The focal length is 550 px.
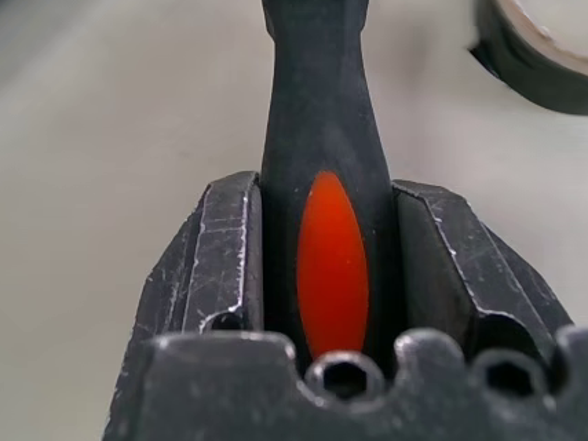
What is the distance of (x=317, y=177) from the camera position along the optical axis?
0.087 meters

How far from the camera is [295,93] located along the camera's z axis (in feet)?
0.305

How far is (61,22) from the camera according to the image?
13.0 centimetres

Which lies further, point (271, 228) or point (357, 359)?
point (271, 228)

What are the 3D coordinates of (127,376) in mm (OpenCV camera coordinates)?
(-18, 16, 58)

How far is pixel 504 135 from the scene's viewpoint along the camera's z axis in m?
0.116

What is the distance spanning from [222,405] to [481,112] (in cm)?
8.9

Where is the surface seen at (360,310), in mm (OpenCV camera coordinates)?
(10, 13, 82)

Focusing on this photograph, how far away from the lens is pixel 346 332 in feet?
0.266

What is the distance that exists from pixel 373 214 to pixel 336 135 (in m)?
0.014

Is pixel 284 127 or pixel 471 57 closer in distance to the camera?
pixel 284 127

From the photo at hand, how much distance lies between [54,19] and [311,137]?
0.084 meters

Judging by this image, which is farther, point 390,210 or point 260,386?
point 390,210

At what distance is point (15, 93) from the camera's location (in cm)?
12.8

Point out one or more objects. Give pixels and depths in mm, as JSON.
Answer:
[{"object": "screwdriver", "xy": [317, 110], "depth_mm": 91}]

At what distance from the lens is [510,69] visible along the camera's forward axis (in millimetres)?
113

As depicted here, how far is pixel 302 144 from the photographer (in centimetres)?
9.0

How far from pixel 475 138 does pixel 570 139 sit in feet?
0.063
